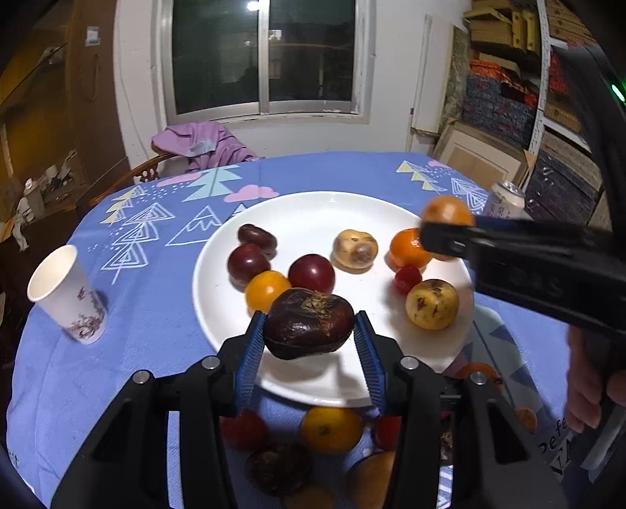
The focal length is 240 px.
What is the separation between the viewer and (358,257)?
0.220 m

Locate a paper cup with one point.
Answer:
(68, 294)

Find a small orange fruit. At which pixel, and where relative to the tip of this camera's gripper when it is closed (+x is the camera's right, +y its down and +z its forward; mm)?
[266, 289], offset (-31, -12, 42)

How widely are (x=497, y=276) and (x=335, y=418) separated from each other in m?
0.107

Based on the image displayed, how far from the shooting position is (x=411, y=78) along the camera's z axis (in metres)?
1.018

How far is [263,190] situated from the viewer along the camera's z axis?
1.245ft

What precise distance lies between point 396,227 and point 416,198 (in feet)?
0.472

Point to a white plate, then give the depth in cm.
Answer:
[313, 211], 29.7 cm

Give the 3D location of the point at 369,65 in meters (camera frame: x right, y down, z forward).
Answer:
(0.341, -1.080, 1.001)

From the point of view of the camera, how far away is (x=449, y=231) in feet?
0.377

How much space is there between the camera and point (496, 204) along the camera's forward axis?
0.272m

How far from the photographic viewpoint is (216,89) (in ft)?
3.348

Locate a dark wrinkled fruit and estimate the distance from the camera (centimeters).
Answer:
(308, 322), 10.3 centimeters

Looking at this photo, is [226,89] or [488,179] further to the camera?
[226,89]

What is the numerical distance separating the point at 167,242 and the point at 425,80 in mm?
1532

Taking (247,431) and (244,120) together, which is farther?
(244,120)

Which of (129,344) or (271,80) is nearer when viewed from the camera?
(129,344)

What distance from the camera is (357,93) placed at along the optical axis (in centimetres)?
115.8

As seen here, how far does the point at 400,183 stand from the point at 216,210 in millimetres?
331

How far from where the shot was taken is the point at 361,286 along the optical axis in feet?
0.732

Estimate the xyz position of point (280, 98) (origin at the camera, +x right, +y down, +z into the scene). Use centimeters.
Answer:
(-15.8, -88.7, 112.3)
